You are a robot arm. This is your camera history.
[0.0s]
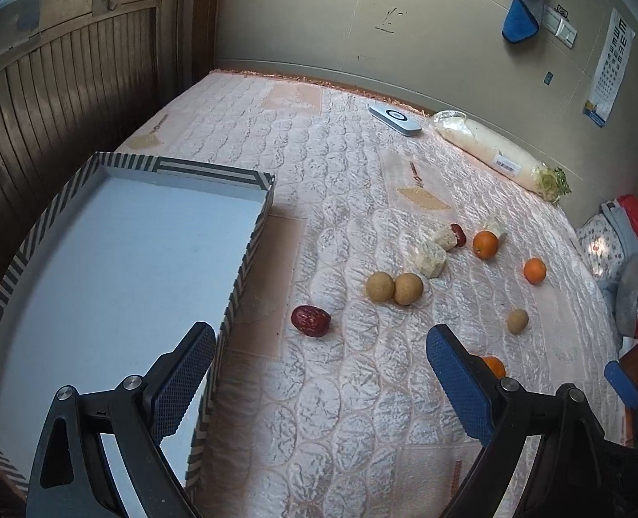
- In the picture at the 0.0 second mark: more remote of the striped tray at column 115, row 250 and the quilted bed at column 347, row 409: the striped tray
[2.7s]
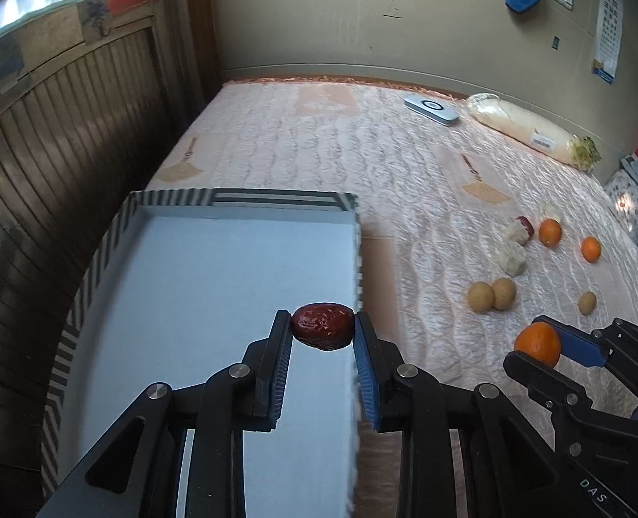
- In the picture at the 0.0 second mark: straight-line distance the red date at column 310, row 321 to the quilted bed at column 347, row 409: 6.8 centimeters
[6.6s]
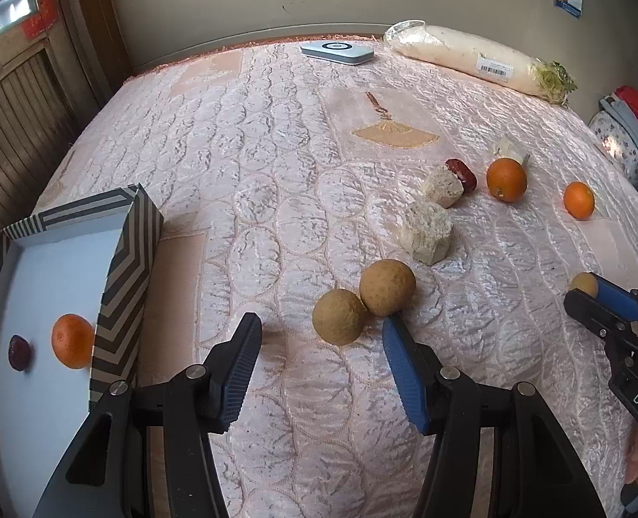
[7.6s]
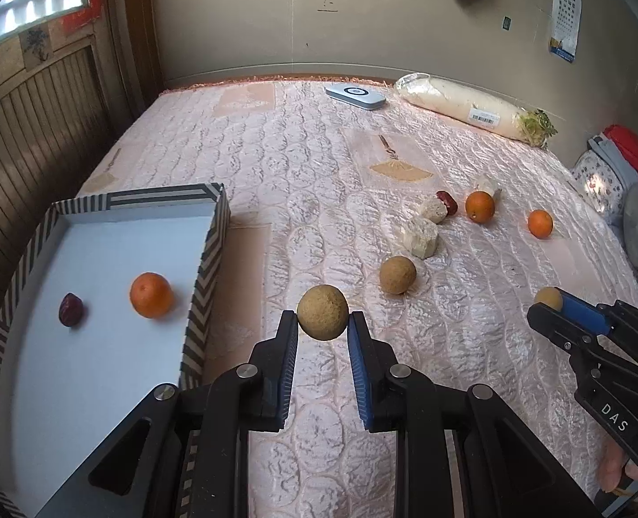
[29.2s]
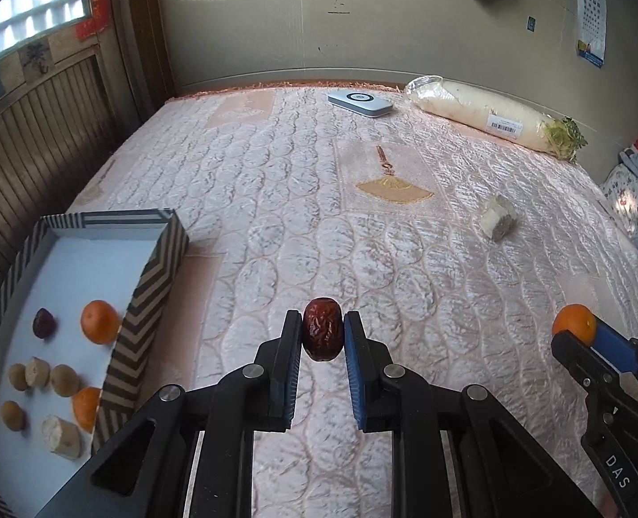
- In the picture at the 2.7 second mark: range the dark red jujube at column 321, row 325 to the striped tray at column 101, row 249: 20.9 centimeters
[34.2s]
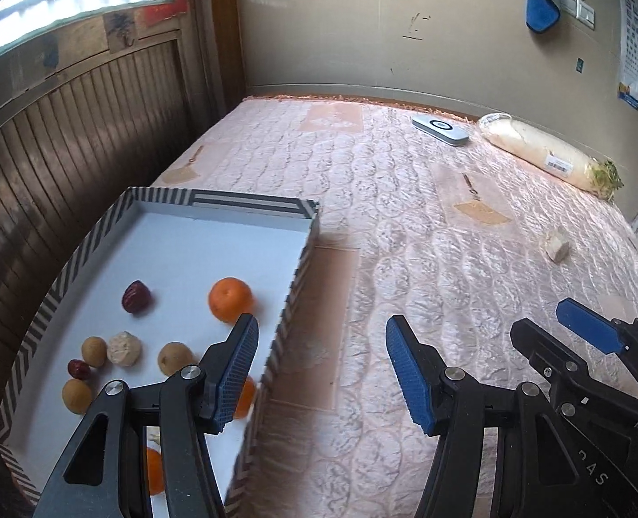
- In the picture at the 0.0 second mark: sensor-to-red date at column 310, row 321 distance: 18.5 centimeters
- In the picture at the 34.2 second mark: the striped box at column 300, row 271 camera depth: 18.1 centimeters
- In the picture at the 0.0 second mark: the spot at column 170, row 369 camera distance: 7.3 centimeters
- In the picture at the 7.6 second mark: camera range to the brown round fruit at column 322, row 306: 11.1 centimeters
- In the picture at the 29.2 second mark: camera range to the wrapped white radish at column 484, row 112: 30.8 centimeters
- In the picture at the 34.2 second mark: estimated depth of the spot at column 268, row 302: 19.8 centimeters
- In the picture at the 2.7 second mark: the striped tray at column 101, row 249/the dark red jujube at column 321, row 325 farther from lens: the striped tray
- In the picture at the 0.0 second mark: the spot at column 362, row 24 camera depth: 51.4 centimeters
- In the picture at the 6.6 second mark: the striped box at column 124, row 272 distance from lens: 11.4 centimeters
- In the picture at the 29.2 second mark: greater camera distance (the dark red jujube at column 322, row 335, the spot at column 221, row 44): the spot at column 221, row 44
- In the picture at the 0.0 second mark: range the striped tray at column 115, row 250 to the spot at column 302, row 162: 23.0 centimeters
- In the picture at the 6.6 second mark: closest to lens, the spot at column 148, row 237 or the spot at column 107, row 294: the spot at column 107, row 294
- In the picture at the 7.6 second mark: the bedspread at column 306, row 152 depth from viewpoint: 29.8 centimeters
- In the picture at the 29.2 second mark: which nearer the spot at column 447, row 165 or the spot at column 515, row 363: the spot at column 515, row 363
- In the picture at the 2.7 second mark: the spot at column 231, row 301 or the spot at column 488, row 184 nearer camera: the spot at column 231, row 301
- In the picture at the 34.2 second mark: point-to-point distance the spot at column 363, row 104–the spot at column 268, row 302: 45.6 centimeters
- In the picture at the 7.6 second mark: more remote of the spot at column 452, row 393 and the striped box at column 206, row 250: the striped box at column 206, row 250
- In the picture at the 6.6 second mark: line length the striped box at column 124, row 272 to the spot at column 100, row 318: 3.0 centimeters
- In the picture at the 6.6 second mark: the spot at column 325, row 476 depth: 9.1 centimeters
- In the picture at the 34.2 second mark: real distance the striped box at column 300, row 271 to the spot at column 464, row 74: 74.0 centimeters
